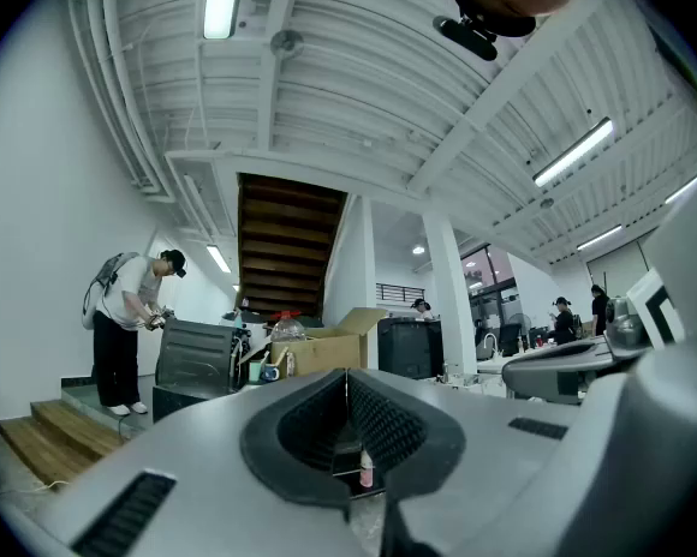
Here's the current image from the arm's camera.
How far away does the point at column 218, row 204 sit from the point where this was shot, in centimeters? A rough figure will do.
210 cm.
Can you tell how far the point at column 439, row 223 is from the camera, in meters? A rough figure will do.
1.93 m.
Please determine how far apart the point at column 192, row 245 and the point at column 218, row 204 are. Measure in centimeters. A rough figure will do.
134 cm.
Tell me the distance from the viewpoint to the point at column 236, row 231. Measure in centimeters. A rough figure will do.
244 cm.
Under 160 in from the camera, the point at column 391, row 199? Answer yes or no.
Yes.
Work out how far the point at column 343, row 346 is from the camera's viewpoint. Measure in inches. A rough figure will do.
43 in.
